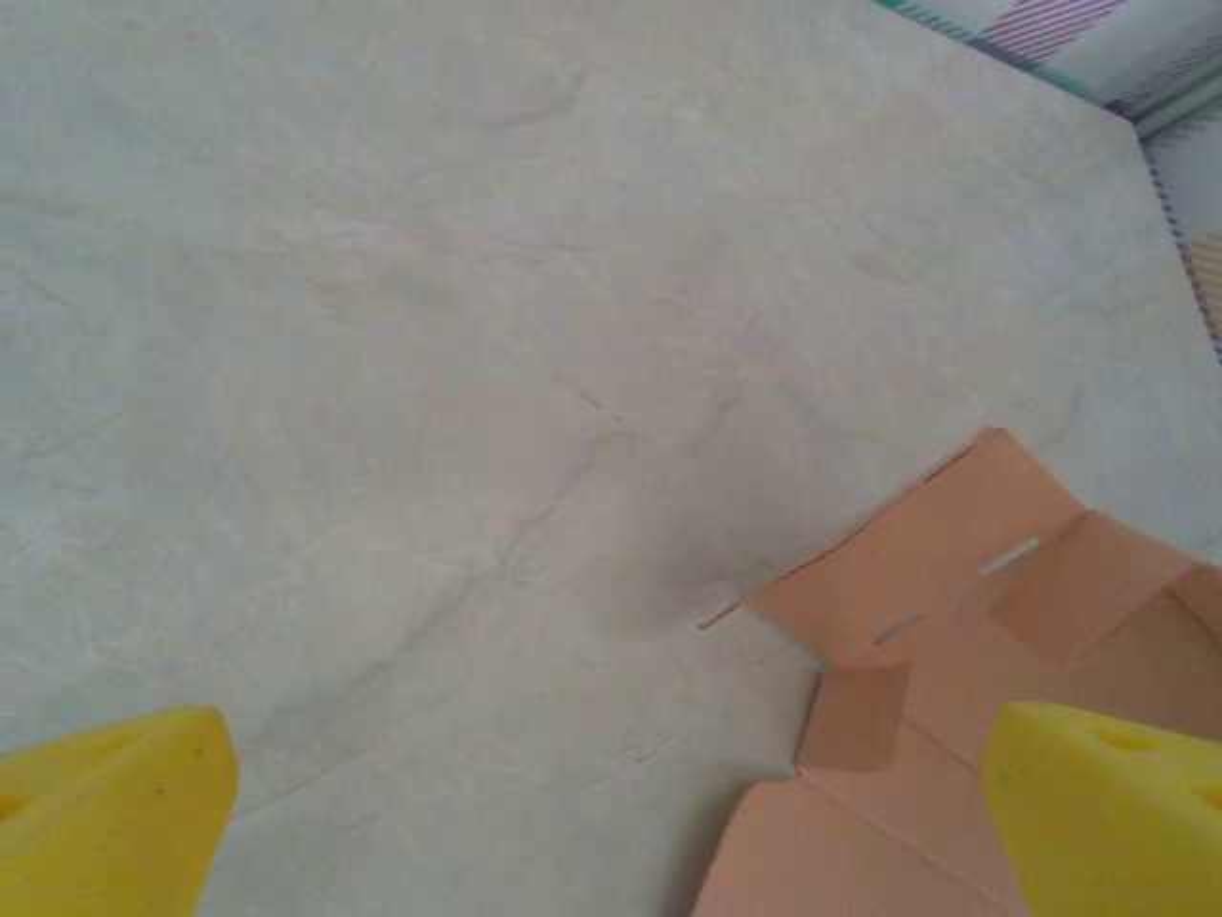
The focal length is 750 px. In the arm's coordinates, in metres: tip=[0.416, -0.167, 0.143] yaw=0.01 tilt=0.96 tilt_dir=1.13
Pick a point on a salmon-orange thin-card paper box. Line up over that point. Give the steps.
Salmon-orange thin-card paper box: pixel (986, 593)
Where the gripper would land: (350, 751)
Gap right in the image ≈ 0.167 m
Gap up in the image ≈ 0.044 m
Image right, in the arm's axes = (cos(yaw), sin(yaw)) = (cos(0.01), sin(0.01)) = (1.000, 0.010)
Image up, in the arm's axes = (-sin(yaw), cos(yaw)) = (-0.010, 1.000)
Move = gap right × image right + gap up × image up = 0.167 × (1.000, 0.010) + 0.044 × (-0.010, 1.000) = (0.167, 0.046) m
Goal = tip + move = (0.416, -0.167) + (0.167, 0.046) = (0.583, -0.121) m
Length of the move = √(0.167² + 0.046²) = 0.173 m
Already lined up (within 0.02 m)? 0.173 ≥ 0.02, so no
